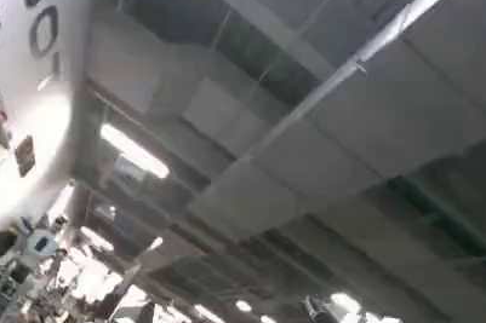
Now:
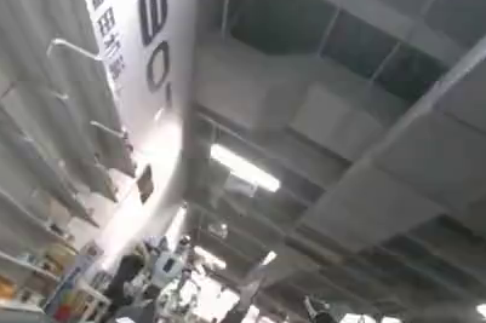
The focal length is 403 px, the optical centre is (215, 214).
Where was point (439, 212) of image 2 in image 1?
[305, 210]
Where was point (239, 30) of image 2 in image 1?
[137, 10]
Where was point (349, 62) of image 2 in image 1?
[240, 61]
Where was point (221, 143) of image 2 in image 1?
[112, 123]
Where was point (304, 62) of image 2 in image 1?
[199, 54]
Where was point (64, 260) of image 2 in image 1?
out of view
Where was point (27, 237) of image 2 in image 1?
out of view
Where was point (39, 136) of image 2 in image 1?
out of view
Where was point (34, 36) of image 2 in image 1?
out of view
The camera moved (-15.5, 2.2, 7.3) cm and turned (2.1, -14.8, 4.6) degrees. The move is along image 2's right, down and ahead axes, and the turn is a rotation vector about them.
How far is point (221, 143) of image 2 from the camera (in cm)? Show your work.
In image 1: (112, 123)
Lens distortion: small
Without the rotation = (112, 123) rotated by (-2.1, 14.8, -4.6) degrees = (212, 145)
Parallax in x = 212 - 221 = -9 px, too small to triangulate
Depth by eye ≈ 734.7 cm
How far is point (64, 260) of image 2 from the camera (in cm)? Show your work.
In image 1: out of view, so can't triangulate
Depth by eye ≈ 427.8 cm
